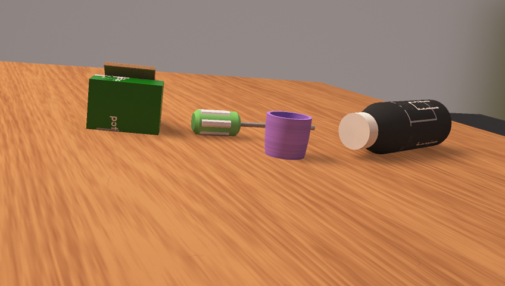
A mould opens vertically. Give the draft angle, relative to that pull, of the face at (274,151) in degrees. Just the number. 8
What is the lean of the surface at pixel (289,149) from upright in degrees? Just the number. 7
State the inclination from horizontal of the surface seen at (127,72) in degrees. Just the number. 41
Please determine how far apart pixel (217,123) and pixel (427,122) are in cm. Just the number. 18.6
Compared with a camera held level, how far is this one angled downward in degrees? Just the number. 11
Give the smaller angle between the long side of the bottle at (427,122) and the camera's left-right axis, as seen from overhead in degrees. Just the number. 48
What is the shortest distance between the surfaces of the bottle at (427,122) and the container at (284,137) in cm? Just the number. 3.3
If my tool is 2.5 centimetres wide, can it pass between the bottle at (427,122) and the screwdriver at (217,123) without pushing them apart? yes
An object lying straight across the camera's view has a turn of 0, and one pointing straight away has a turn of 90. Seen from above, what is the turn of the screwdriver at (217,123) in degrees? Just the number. 18
